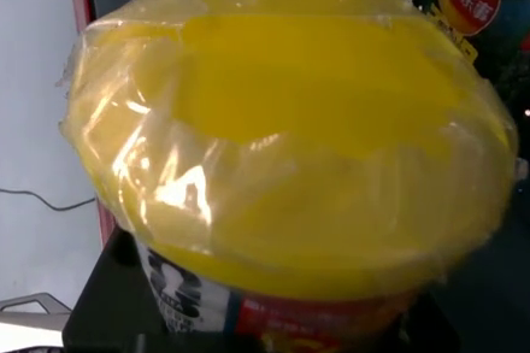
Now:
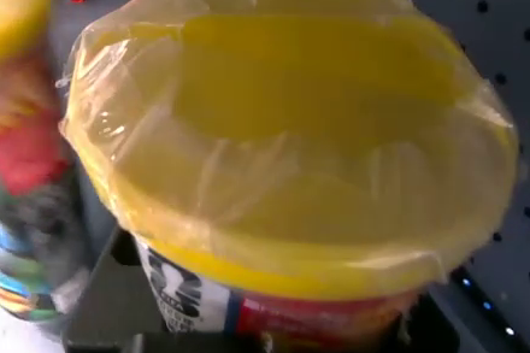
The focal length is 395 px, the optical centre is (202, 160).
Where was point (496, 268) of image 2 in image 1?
out of view
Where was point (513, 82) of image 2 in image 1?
out of view
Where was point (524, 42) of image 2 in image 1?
out of view
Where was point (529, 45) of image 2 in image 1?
out of view
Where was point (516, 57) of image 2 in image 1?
out of view
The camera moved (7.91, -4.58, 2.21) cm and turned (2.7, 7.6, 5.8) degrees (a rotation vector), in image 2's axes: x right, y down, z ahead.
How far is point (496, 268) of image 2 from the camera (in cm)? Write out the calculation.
In image 1: out of view, so can't triangulate
Depth ≈ 21.8 cm
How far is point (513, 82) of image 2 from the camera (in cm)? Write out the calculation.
In image 1: out of view, so can't triangulate
Depth ≈ 17.9 cm
